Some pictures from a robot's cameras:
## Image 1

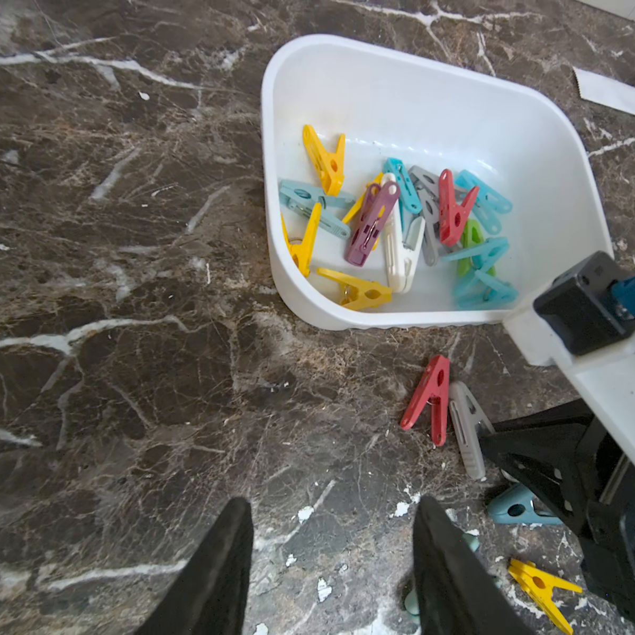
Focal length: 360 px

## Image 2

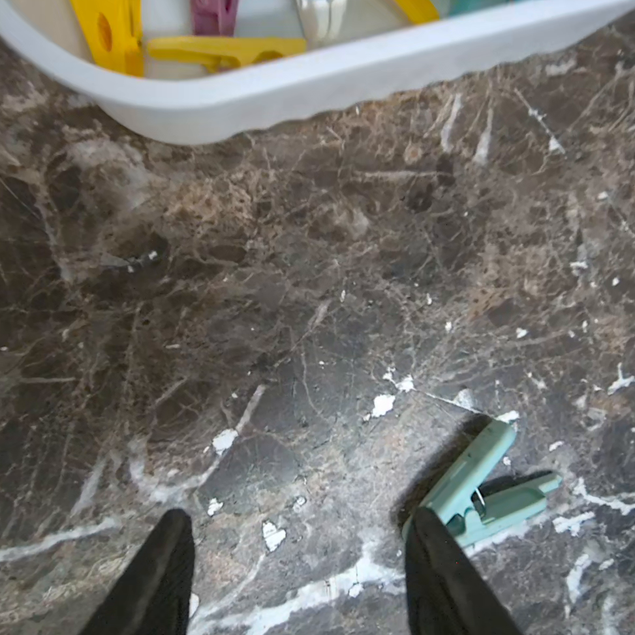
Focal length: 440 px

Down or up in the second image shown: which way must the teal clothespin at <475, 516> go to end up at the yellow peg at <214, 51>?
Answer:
Up
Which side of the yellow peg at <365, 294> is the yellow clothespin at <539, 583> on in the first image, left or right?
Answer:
Right
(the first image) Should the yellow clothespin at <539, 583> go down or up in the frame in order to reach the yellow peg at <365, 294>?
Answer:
Up
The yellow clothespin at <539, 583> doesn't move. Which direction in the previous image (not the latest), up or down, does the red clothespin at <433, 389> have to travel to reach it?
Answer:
Down
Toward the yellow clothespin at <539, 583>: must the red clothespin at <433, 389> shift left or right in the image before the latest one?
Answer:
Right
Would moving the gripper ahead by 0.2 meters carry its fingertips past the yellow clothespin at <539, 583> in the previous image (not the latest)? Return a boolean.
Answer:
True
